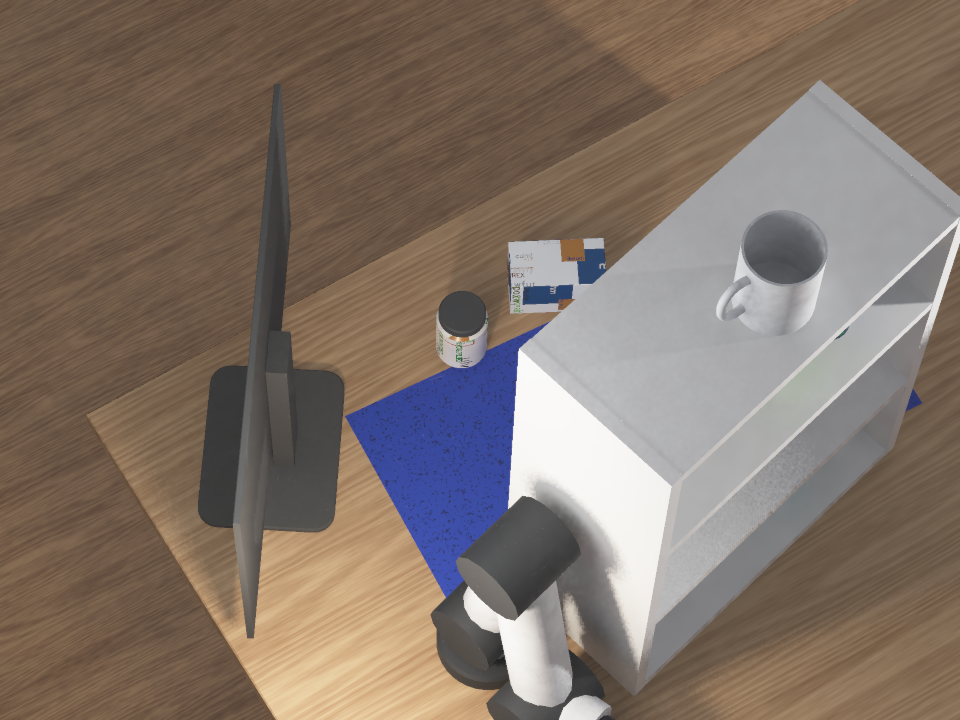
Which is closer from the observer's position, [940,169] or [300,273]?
[940,169]

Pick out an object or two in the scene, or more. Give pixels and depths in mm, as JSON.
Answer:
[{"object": "mug", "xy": [776, 274], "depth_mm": 3463}, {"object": "monitor", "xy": [274, 411], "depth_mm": 3890}]

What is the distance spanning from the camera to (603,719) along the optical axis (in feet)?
12.460

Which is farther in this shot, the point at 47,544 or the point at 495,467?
the point at 47,544

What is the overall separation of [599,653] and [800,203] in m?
0.692

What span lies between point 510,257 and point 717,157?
0.342m

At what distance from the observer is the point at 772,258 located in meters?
3.463

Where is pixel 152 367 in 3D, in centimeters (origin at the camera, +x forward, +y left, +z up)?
(514.8, 52.0, -1.2)

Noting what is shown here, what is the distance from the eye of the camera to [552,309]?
414.2 centimetres

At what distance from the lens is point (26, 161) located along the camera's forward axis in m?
5.307

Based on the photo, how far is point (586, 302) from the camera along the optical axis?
344.9cm

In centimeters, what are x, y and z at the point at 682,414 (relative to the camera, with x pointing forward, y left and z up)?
(339.3, -21.2, -5.7)

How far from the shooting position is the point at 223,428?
4058 millimetres

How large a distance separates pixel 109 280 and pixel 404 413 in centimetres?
125.3

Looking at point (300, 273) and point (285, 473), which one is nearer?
point (285, 473)

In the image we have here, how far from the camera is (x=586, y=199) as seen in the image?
4223mm

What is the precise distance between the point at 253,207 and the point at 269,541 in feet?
4.473

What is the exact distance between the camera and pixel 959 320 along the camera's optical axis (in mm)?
4156
